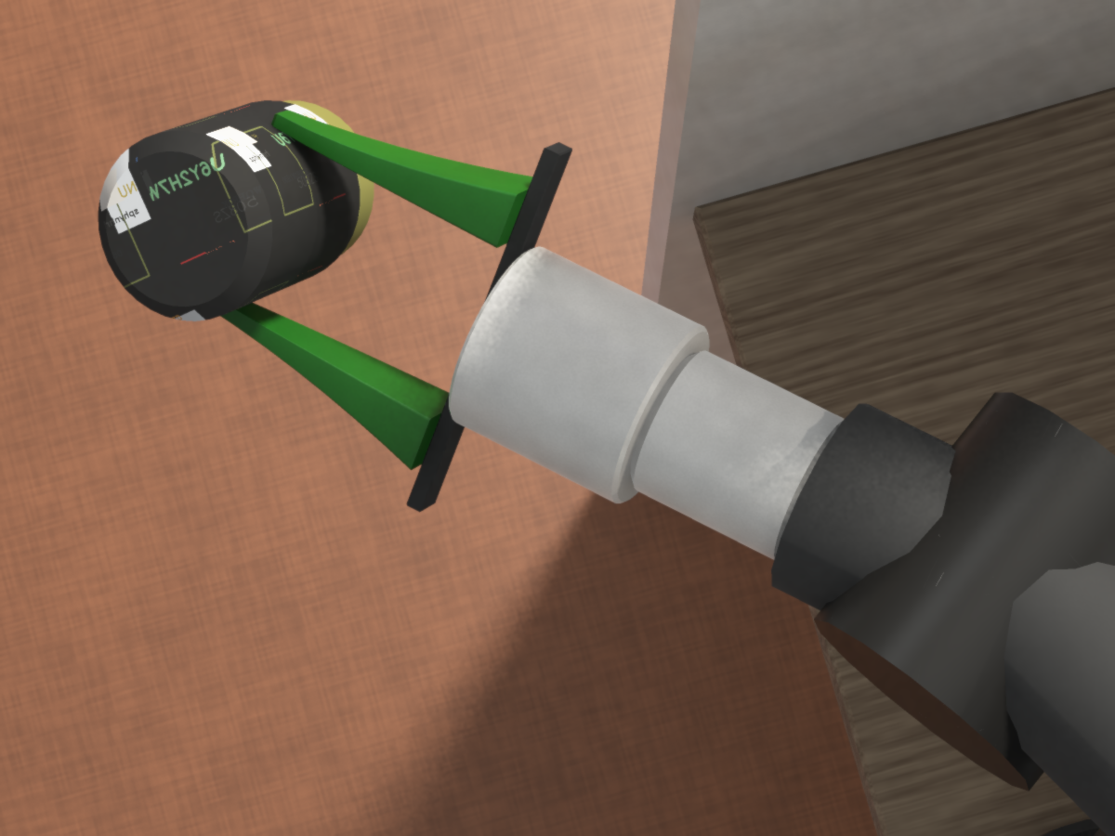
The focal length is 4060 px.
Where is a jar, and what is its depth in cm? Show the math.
Pixel: (228, 212)
Opposite edges: (106, 256), (340, 165)
Span in pixels = sqrt((340 - 106)^2 + (256 - 165)^2) = 251 px
Actual span ≈ 8.8 cm
Distance from the camera = focal length * actual span / span in pixels = 4060 * 8.8 / 251 = 142.3 cm
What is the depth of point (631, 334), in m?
1.32
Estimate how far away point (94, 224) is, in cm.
241.5
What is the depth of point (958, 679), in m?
1.26
